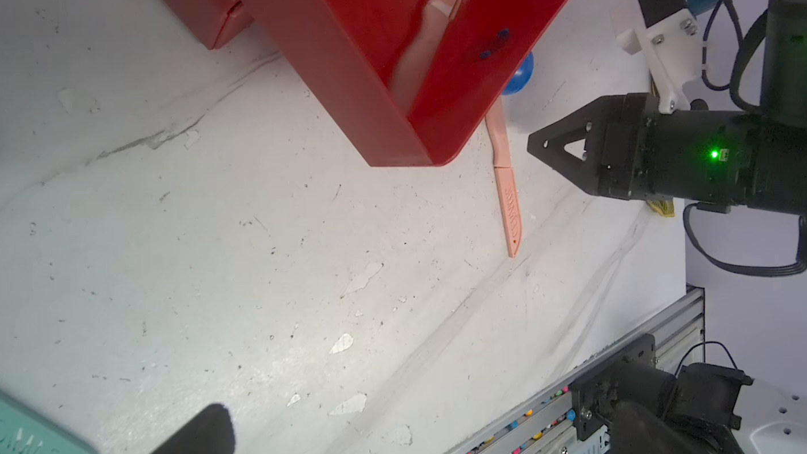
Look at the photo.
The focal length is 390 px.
### What's the planar correction from the current tool axis to the slim matte teal knife located at x=11, y=431 (inches)? No need to be exact. Just the number. Positive means left and up.
(8, -3)

### The slim matte teal knife located at x=11, y=431 is how far from the camera (inches)? No need to be exact. Just the number.
7

